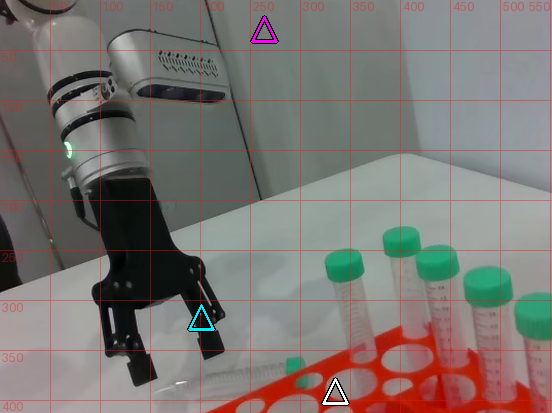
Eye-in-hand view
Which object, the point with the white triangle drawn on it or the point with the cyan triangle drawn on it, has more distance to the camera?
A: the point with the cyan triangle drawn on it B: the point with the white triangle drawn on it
A
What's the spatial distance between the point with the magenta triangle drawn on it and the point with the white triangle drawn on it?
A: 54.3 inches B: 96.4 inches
A
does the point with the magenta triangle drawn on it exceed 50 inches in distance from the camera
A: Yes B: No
A
